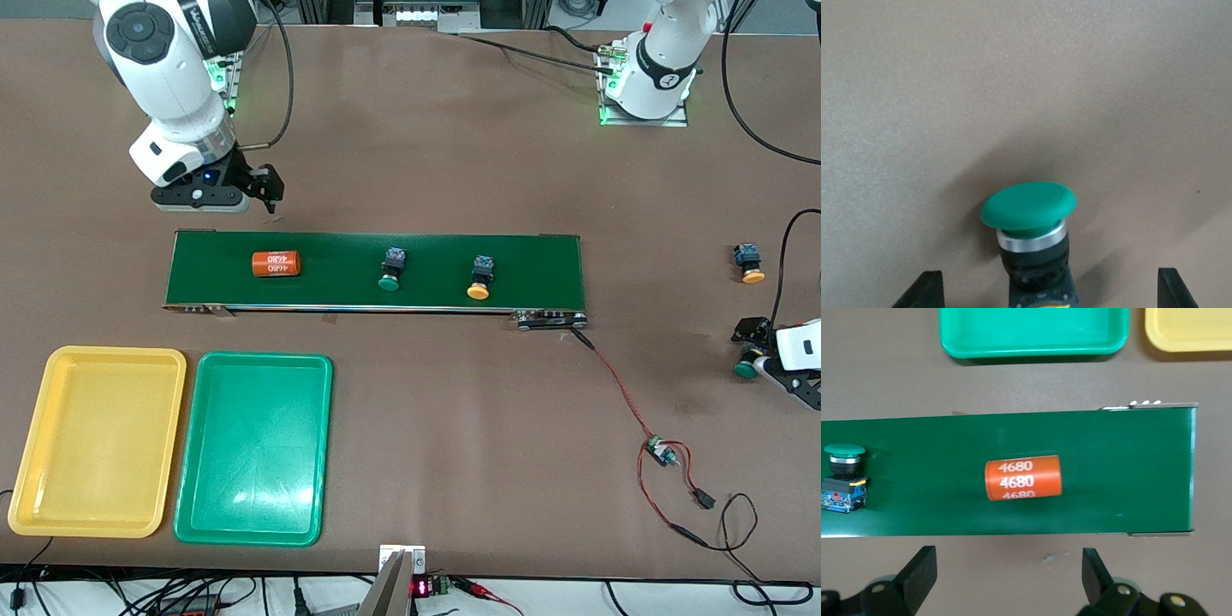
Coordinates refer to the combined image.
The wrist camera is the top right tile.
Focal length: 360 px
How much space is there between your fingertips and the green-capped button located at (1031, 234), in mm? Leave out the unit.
37

